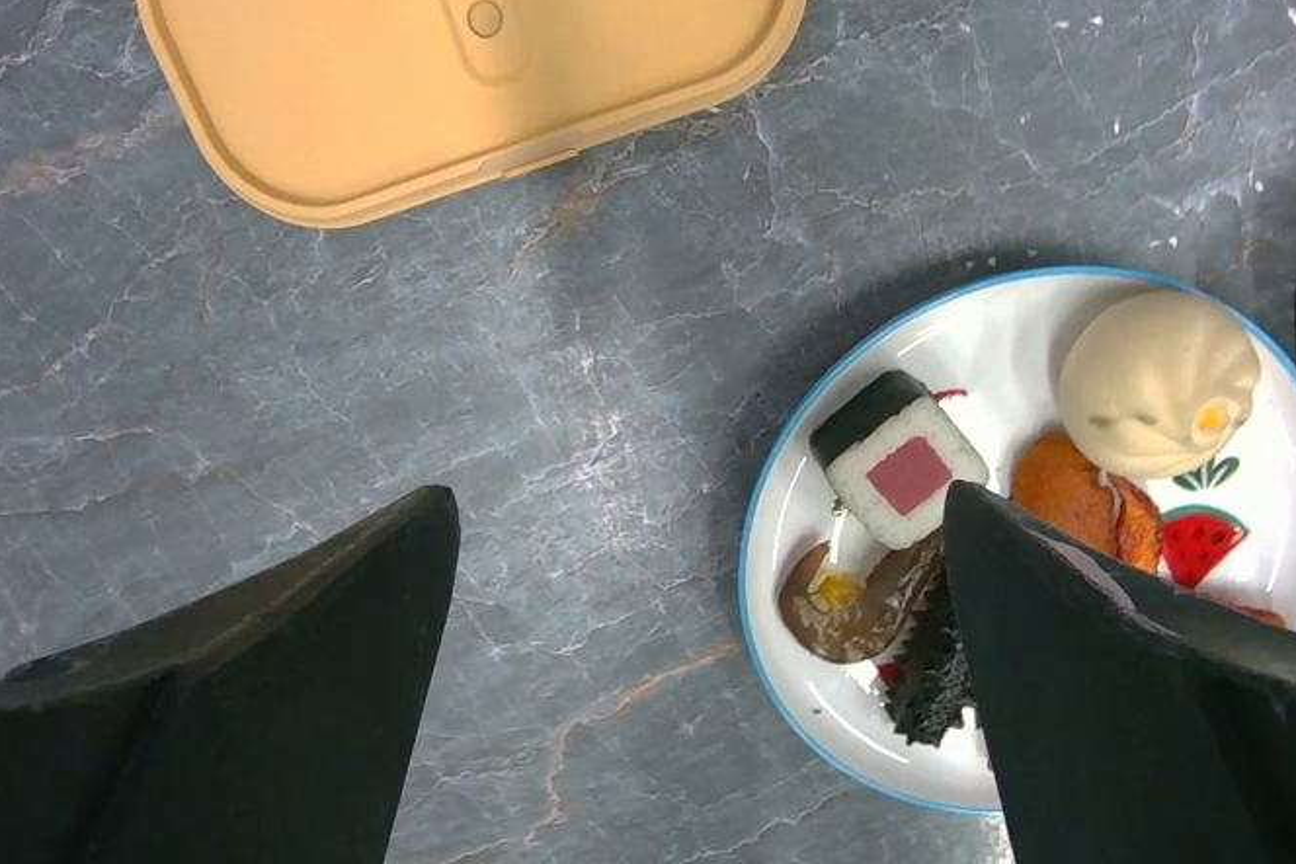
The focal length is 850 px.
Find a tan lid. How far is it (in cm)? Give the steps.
Pixel: (399, 63)
Opposite edges: (166, 77), (760, 77)
Span in pixels = 760 - 166 = 594 px
Actual span ≈ 16.9 cm
Depth = focal length · actual span / span in pixels = 850 · 16.9 / 594 = 24.2 cm
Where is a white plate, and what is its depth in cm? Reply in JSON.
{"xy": [984, 338], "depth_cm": 27.0}
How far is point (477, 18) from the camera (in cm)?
24.0
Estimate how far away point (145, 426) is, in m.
0.279
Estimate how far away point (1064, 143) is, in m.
0.265
